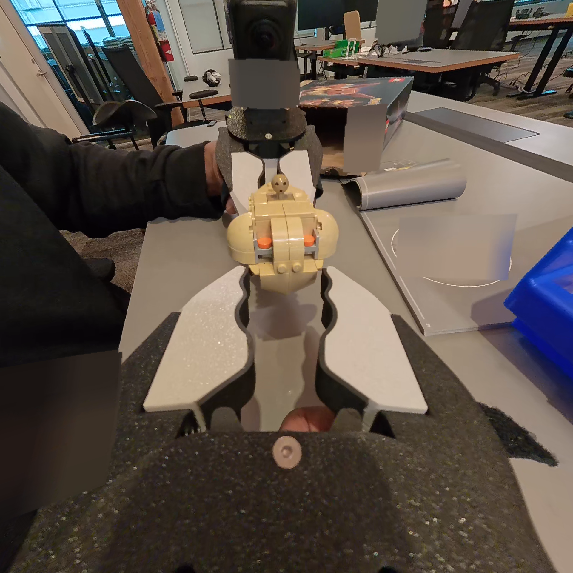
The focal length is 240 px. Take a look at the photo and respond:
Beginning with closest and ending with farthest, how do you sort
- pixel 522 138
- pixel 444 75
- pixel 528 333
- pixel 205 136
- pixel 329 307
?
pixel 329 307 → pixel 528 333 → pixel 522 138 → pixel 205 136 → pixel 444 75

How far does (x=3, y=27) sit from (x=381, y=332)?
4.443m

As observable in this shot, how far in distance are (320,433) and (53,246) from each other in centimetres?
31.5

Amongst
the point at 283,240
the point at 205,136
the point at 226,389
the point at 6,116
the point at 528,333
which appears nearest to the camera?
the point at 226,389

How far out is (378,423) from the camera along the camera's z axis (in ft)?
0.207

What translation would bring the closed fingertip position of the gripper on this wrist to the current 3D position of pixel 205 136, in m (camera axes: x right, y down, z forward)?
(-0.211, -0.382, 0.486)

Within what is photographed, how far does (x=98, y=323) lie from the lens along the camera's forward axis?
0.249 m

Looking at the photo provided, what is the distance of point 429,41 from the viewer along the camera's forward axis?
2.898 metres

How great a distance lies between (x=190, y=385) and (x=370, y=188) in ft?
0.979

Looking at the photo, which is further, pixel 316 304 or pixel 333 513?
pixel 316 304

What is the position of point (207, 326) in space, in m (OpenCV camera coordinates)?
(-0.028, 0.014, 0.085)

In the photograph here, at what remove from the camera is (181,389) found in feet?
0.214

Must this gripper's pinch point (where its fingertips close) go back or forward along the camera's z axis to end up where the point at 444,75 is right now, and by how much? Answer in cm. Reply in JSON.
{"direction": "forward", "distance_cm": 198.0}

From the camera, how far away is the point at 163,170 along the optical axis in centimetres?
31.3

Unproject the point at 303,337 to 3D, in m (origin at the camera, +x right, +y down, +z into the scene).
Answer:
(0.014, 0.042, 0.199)

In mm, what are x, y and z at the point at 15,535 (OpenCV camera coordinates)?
(-158, 145, 140)

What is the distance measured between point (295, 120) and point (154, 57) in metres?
2.971

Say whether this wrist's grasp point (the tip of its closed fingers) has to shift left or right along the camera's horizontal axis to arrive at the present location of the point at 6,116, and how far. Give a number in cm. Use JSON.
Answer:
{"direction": "left", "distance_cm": 29.6}

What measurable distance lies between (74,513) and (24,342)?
0.722 ft

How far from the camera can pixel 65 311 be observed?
0.731 ft

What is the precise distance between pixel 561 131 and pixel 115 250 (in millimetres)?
2105

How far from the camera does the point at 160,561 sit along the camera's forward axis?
0.037 m

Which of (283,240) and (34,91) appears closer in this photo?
(283,240)

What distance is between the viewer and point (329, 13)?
14.311 ft

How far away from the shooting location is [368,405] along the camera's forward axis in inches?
2.49

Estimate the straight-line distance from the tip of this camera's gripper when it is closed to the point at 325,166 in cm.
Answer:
30.7

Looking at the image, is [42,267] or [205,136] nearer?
[42,267]
